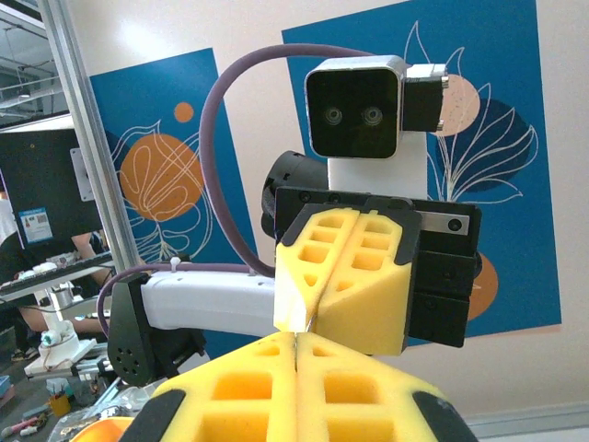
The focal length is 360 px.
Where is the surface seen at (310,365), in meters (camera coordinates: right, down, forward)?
(0.004, 0.029, 0.073)

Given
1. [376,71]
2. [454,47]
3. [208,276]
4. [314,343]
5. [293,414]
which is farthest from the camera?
[454,47]

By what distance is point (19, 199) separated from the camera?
70.7 cm

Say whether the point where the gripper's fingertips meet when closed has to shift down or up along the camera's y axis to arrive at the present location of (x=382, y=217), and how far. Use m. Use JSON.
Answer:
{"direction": "up", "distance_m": 0.035}

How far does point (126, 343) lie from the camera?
372 millimetres

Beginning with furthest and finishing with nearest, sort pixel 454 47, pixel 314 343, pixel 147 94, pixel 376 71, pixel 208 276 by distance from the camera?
pixel 147 94
pixel 454 47
pixel 208 276
pixel 376 71
pixel 314 343

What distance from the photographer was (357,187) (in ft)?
0.633

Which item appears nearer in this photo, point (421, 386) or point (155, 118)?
point (421, 386)

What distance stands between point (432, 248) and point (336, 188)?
0.059m

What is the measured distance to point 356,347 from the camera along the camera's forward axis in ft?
0.379

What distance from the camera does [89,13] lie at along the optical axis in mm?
636

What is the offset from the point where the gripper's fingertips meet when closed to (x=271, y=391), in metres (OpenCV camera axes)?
(-0.006, 0.000, -0.024)

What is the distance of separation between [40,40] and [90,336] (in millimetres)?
3997

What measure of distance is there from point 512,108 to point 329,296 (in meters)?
0.657

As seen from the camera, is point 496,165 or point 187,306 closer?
point 187,306

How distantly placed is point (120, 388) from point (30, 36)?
14.243ft

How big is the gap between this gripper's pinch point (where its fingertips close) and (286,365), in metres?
0.022

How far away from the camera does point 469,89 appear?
61.4cm

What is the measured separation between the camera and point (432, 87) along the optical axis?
0.154m

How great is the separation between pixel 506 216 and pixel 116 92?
29.20 inches

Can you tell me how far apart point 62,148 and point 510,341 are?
978mm

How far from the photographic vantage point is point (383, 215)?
0.159 meters

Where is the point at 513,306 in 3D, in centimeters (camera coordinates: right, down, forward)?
(41.4, 16.0, 67.4)

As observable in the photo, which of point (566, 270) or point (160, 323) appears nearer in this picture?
point (160, 323)

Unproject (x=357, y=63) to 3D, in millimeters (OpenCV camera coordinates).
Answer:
(28, -69, 158)

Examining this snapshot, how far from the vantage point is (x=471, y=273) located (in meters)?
0.165

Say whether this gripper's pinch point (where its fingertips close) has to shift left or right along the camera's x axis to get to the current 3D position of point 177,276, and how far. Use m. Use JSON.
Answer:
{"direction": "left", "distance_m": 0.118}
